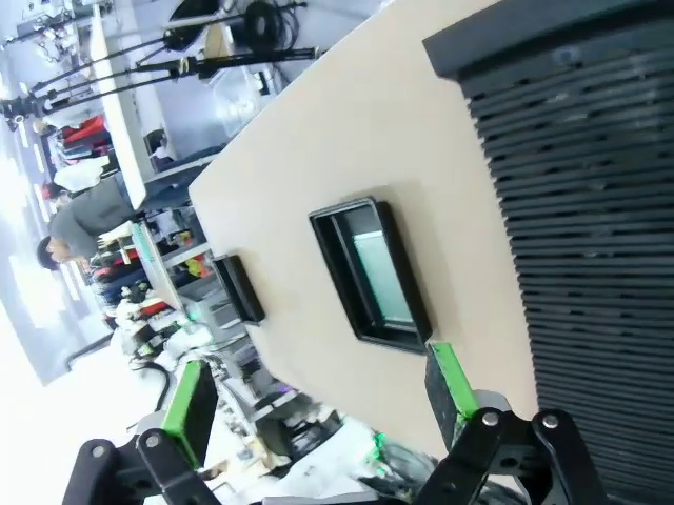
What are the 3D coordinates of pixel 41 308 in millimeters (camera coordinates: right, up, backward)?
(-4027, -658, -4014)

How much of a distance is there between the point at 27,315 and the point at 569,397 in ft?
16.869

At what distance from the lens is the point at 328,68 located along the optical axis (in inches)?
15.29

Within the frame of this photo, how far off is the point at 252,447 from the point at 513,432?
284.7 centimetres

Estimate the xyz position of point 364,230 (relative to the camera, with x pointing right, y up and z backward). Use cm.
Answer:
(3.1, 3.5, -46.0)

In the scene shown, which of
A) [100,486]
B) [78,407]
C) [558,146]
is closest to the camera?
[100,486]

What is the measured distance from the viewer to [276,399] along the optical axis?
2634 mm

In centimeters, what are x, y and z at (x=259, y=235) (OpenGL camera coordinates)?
(-15.2, 4.8, -71.4)

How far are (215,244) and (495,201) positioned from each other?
833 millimetres

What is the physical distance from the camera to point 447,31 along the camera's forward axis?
21.9 cm

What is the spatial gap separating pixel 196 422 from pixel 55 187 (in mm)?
4616

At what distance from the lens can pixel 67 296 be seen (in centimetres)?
456.0

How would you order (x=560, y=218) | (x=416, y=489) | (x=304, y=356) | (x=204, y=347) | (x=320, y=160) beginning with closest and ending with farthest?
(x=560, y=218)
(x=320, y=160)
(x=304, y=356)
(x=416, y=489)
(x=204, y=347)

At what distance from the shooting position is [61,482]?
2942 mm

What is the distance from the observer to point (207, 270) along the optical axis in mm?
4189

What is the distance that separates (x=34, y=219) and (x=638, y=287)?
7.007m

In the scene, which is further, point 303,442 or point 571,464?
point 303,442

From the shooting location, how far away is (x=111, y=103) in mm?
1657

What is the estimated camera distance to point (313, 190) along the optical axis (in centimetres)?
51.2

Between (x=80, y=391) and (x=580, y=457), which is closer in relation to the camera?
(x=580, y=457)

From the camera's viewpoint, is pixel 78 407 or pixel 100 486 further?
pixel 78 407

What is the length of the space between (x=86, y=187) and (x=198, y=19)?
2614mm

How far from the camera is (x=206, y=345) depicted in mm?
2413
